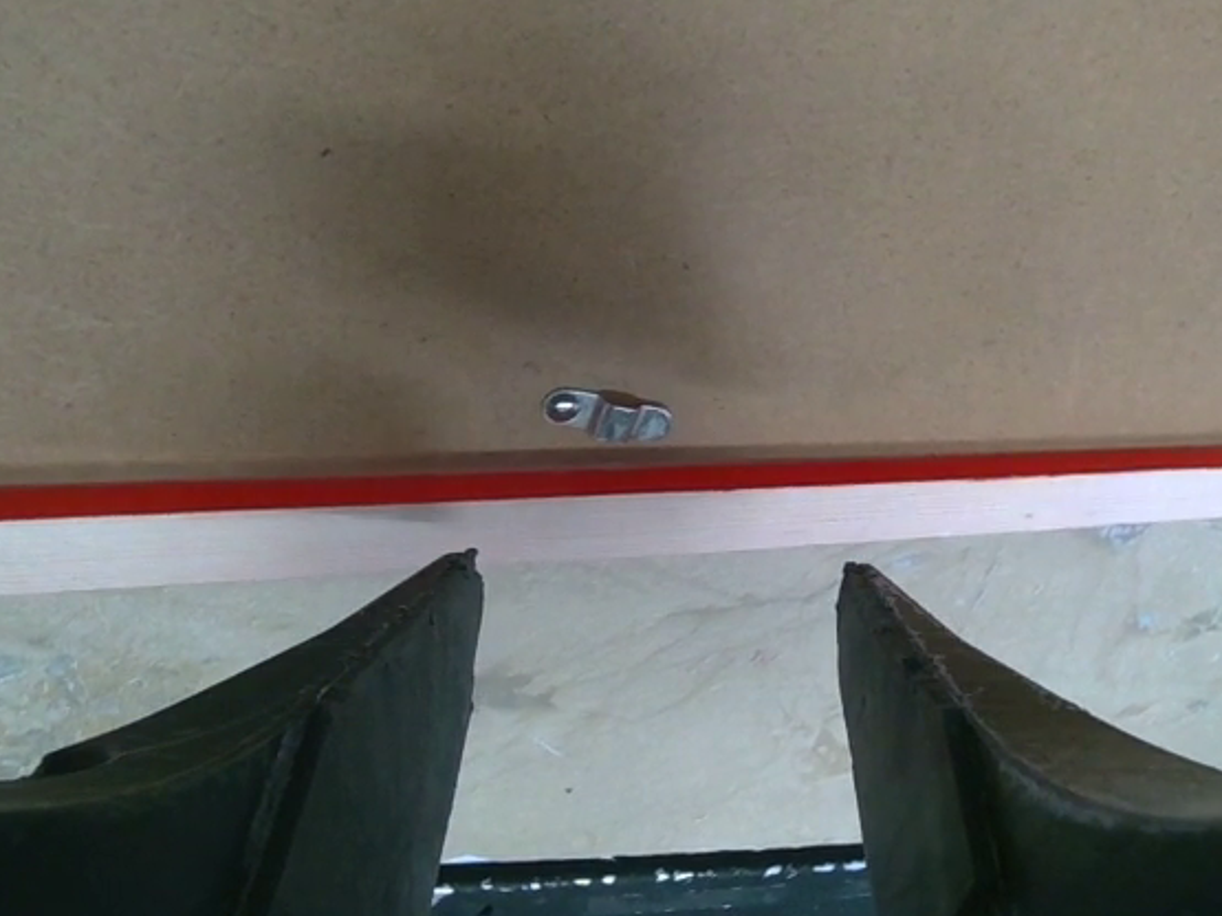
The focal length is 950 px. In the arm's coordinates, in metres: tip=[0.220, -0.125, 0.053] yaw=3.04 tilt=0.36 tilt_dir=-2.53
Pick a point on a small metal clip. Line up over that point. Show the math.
Small metal clip: at (622, 419)
Where the gripper would land: (627, 484)
Gap right in the picture ≈ 0.000 m
Gap up in the picture ≈ 0.011 m
Picture right, in the arm's axes = (cos(yaw), sin(yaw)) = (cos(3.04), sin(3.04)) = (-0.995, 0.101)
Picture up, in the arm's axes = (-sin(yaw), cos(yaw)) = (-0.101, -0.995)
Move = gap right × picture right + gap up × picture up = 0.000 × (-0.995, 0.101) + 0.011 × (-0.101, -0.995) = (-0.001, -0.011) m
Target = tip + move = (0.220, -0.125) + (-0.001, -0.011) = (0.219, -0.136) m
Length of the move = √((-0.001)² + (-0.011)²) = 0.011 m
Lined up before the move (within 0.02 m)? 0.011 < 0.02, so yes
